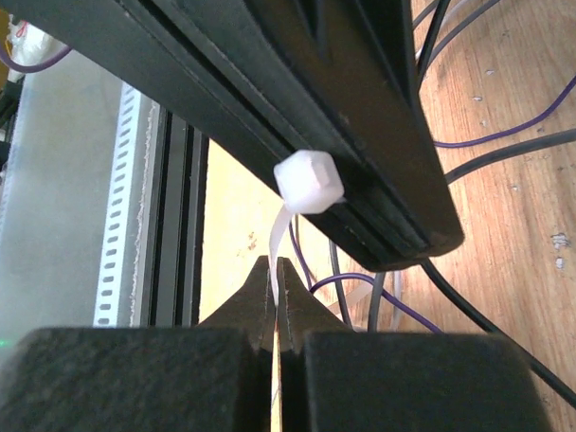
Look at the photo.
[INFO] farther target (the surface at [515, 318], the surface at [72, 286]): The surface at [72, 286]
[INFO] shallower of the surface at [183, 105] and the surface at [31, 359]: The surface at [31, 359]
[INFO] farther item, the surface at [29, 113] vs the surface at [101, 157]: The surface at [29, 113]
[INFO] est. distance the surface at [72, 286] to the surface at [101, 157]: 124 mm
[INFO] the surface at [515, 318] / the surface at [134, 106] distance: 325 mm
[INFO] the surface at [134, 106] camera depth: 330 mm
